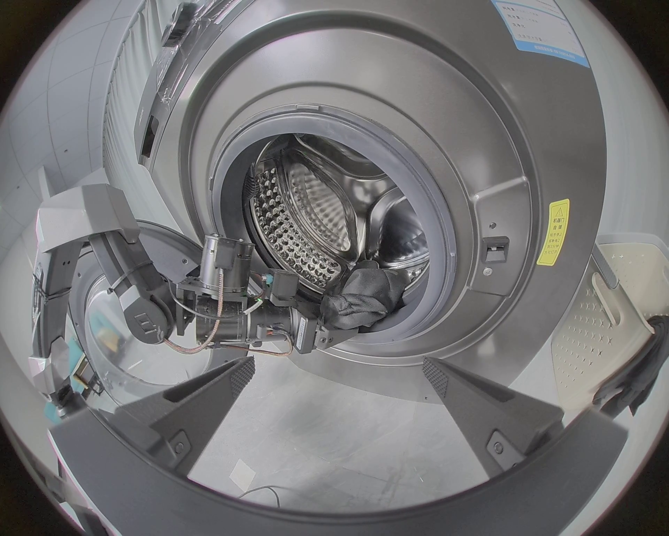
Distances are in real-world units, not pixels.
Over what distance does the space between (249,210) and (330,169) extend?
0.754 feet

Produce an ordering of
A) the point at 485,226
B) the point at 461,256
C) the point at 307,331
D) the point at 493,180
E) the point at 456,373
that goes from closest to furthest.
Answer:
the point at 456,373 → the point at 493,180 → the point at 485,226 → the point at 461,256 → the point at 307,331

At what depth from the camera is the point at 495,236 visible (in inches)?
4.31

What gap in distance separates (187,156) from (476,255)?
351 mm

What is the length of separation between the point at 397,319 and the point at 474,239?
5.77 inches

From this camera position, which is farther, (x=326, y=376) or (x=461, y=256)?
(x=326, y=376)

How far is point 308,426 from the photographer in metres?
0.431

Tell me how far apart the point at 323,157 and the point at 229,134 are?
296 mm

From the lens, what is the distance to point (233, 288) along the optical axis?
0.180 m

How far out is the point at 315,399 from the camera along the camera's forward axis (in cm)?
50.0

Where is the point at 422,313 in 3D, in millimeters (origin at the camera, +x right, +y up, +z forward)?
(98, -52, 189)

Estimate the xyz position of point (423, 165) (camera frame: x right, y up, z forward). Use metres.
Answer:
(0.059, 0.068, 0.104)

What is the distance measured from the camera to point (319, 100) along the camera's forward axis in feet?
0.334

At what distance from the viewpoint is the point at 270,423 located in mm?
463

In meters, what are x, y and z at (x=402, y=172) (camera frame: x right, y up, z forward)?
(0.047, 0.065, 0.112)

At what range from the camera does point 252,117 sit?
124 mm

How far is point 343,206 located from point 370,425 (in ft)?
1.959

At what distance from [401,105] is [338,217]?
0.408 m

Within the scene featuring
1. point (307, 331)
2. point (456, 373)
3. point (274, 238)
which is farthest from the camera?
point (274, 238)

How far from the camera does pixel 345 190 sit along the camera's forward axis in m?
0.432

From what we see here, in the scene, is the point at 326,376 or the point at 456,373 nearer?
the point at 456,373

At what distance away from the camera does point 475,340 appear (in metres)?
0.175

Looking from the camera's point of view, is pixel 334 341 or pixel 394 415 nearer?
pixel 334 341
